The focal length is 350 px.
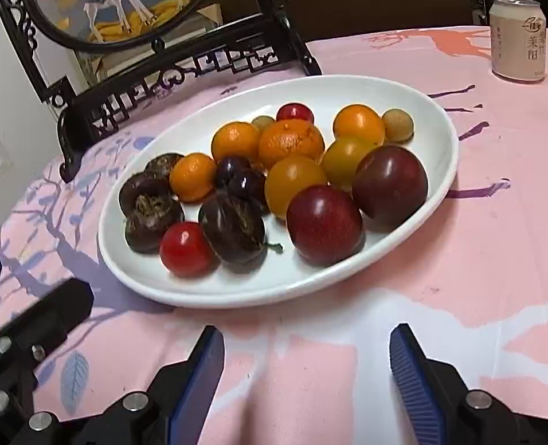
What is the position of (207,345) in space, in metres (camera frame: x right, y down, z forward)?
(-0.022, 0.039, 0.107)

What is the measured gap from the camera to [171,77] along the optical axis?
471 mm

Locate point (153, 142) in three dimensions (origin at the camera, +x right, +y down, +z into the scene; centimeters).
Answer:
(-11.1, -7.4, 30.7)

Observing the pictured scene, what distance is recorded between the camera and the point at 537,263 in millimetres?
141

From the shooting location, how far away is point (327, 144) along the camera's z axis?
27.1 centimetres

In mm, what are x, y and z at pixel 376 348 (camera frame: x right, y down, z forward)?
(44, 55, 144)

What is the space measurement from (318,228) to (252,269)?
0.163 feet

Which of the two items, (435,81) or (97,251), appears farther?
(435,81)

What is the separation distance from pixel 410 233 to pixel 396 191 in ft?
0.079

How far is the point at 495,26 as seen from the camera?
0.271m

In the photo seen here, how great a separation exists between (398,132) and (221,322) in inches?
6.77

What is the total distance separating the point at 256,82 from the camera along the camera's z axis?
0.461m

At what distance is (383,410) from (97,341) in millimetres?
178

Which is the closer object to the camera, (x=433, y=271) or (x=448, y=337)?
(x=448, y=337)

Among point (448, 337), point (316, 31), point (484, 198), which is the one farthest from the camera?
point (316, 31)

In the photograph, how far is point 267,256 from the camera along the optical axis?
19.7 centimetres

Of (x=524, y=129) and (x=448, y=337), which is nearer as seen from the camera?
(x=448, y=337)

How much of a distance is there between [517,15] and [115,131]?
1.796 ft

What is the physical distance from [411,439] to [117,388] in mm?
155

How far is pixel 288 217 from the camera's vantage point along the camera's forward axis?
177 millimetres

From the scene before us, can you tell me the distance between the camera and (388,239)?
14.3cm

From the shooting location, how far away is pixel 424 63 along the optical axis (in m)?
0.368

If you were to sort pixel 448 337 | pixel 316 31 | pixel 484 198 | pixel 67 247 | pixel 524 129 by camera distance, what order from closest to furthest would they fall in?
pixel 448 337 → pixel 484 198 → pixel 524 129 → pixel 67 247 → pixel 316 31
